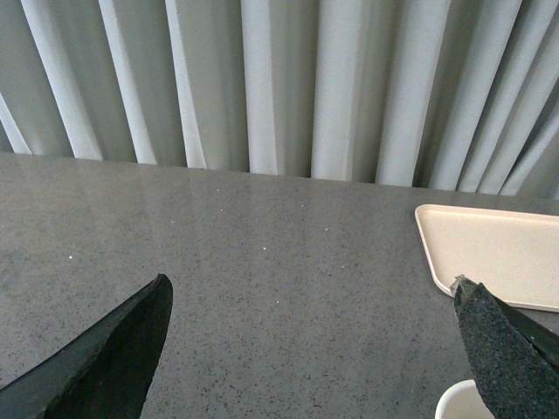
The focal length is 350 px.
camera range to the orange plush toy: No orange plush toy in view.
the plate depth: 0.502 metres.
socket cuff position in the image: Not in the image.
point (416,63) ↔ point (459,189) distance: 0.271 metres.
